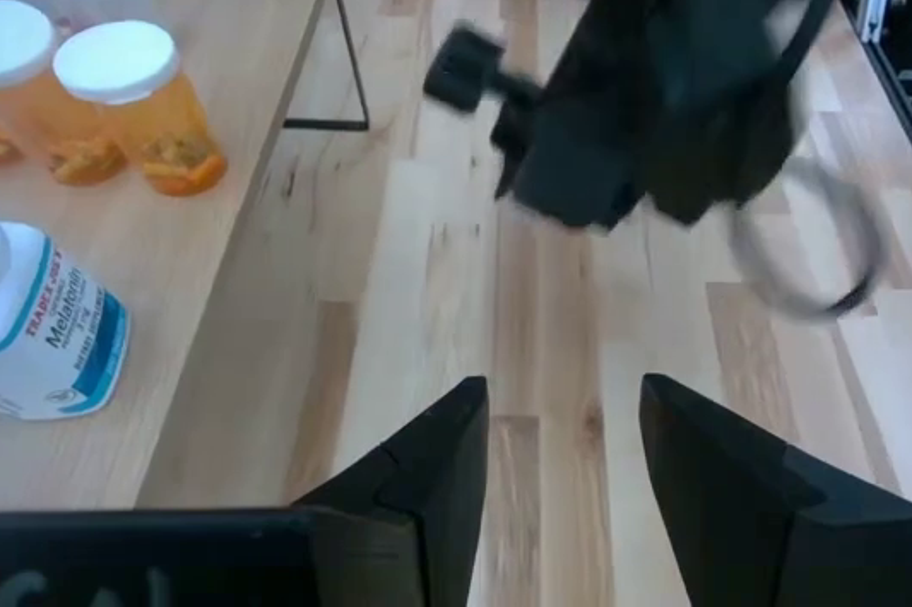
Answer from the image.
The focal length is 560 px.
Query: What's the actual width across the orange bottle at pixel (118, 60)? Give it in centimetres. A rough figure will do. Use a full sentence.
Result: Width-wise, the orange bottle at pixel (118, 60) comes in at 4 cm.
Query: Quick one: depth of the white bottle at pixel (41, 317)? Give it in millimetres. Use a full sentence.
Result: In camera coordinates, the white bottle at pixel (41, 317) has a depth of 180 mm.
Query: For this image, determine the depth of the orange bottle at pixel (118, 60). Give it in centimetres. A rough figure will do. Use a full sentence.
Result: Along the camera's viewing axis, the orange bottle at pixel (118, 60) is 22 cm out.
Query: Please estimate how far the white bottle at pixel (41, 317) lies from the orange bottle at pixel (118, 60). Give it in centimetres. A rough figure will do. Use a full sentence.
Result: A string stretched from the white bottle at pixel (41, 317) to the orange bottle at pixel (118, 60) would measure 11 cm.
